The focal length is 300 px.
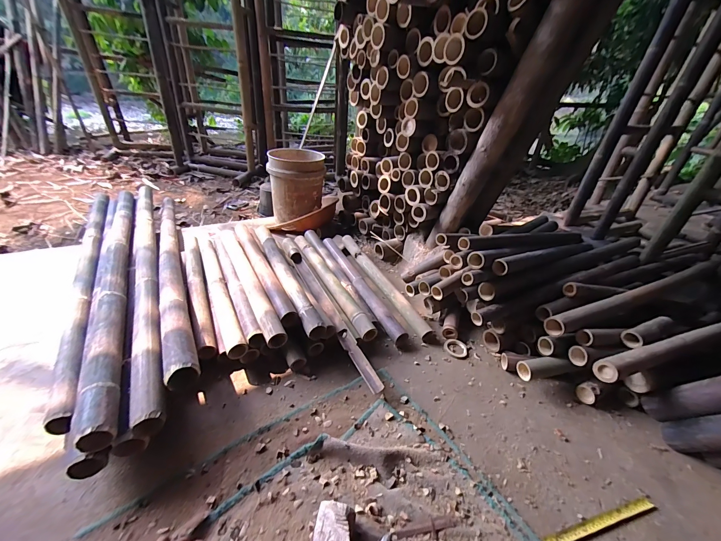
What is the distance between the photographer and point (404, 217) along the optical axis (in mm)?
1341

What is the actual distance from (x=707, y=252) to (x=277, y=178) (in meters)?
2.221

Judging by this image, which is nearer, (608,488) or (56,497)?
(56,497)

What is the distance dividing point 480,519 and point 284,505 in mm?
397

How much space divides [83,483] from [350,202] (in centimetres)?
137.2

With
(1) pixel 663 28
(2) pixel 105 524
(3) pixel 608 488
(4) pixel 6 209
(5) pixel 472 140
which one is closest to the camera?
(2) pixel 105 524

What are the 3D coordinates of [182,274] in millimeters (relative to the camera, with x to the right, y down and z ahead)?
(-621, 14, 1060)

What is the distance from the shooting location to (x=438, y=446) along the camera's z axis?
2.385ft

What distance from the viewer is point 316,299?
105.3 centimetres

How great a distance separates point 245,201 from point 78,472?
2.026 m

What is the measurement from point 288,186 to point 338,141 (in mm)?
1366

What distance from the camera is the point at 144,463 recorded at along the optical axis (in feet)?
2.094

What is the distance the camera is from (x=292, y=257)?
47.49 inches

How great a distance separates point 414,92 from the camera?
1.084m

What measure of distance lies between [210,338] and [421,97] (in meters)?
1.047

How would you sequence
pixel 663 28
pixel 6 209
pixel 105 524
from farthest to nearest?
pixel 6 209 > pixel 663 28 > pixel 105 524

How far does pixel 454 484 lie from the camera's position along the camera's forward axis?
665 millimetres

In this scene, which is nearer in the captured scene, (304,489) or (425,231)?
(304,489)

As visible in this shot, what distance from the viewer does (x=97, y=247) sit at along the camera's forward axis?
121.2cm

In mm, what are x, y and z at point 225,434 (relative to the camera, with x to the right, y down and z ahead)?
(-313, 382, 708)

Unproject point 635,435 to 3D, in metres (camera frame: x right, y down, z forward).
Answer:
(0.725, 0.434, 0.801)

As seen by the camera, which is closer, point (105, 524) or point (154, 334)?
point (105, 524)

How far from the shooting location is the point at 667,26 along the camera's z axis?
1257 millimetres
